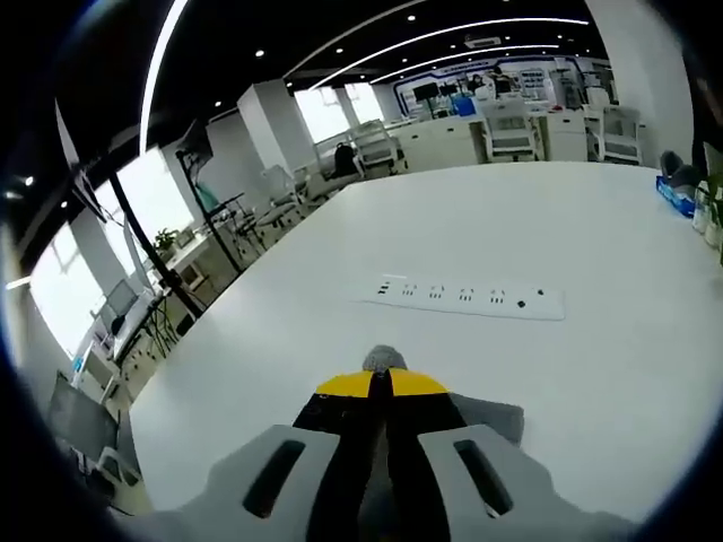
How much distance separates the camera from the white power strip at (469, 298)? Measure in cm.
29 cm
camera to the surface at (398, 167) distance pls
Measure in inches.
103 in
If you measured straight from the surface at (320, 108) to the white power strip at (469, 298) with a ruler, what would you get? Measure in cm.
599 cm
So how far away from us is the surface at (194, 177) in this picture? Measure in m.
1.39 m
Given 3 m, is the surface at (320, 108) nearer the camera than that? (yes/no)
no
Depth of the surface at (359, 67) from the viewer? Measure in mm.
4675 mm
